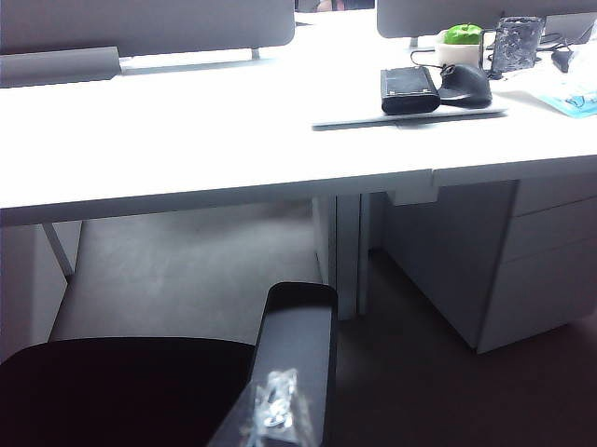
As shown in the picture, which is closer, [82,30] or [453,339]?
[82,30]

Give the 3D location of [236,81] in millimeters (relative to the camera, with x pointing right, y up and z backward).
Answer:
(-147, 307, -927)

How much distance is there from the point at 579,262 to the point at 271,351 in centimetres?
115.8

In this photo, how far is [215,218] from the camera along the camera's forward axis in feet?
6.302

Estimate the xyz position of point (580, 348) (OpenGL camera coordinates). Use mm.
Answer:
(862, -395, -1325)

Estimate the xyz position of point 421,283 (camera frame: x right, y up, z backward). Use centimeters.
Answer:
(41.8, -21.9, -151.2)

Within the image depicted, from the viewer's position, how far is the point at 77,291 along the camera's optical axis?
151.9 cm

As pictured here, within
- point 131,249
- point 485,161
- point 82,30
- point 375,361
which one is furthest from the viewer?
point 131,249

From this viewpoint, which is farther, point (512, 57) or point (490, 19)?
point (490, 19)

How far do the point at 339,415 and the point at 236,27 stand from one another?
1.060 m

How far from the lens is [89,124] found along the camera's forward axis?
2.289ft

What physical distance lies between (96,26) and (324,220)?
79.6cm

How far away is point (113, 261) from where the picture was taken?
1.661 meters

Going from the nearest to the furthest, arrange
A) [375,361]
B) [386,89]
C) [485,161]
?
[485,161] < [386,89] < [375,361]

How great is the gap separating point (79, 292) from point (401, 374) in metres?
1.128

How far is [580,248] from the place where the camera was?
121.6 cm

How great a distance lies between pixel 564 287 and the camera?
129.3cm

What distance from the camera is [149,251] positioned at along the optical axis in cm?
171.2

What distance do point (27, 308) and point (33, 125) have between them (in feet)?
2.463

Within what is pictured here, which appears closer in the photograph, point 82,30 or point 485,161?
point 485,161

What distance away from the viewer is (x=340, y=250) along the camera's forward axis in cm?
132.9

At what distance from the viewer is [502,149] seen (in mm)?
574

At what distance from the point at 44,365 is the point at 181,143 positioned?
36.4 centimetres
